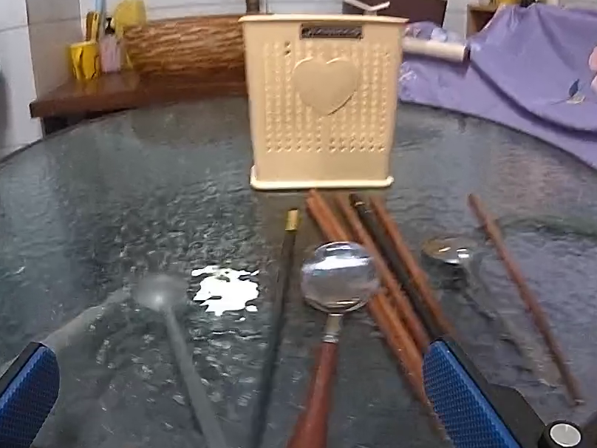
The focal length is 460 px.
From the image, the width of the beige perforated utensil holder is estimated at 130mm.
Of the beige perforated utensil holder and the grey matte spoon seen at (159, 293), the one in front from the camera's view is the grey matte spoon.
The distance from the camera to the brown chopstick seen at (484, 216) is 348mm.
